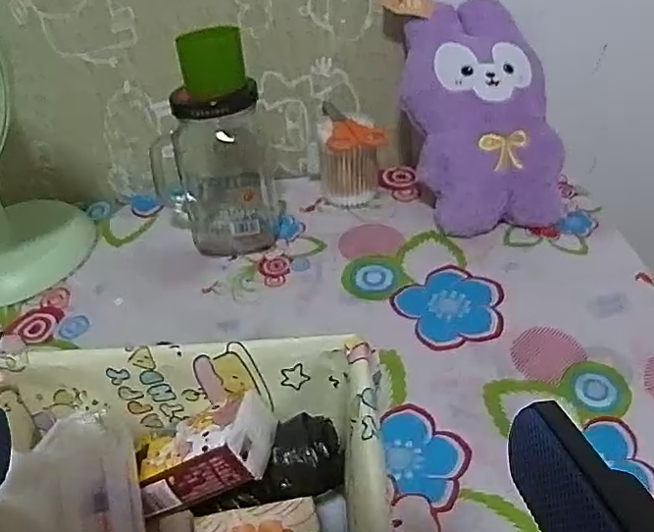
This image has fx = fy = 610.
camera-to-purple plush bunny near (488, 121) distance	19.1 inches
the cotton swab pot near (351, 170) distance from lens	21.5 inches
relative depth the flowered tablecloth near (557, 307) wrt the spot at pixel (286, 410)	5.4 inches
the spot at pixel (527, 199) depth value	19.4 inches
depth of the spot at pixel (554, 265)	18.3 inches
the spot at pixel (213, 264) depth from viewpoint	19.9 inches
the spot at pixel (594, 140) depth from viewpoint	25.2 inches
the spot at pixel (269, 182) depth (from camera)	19.5 inches
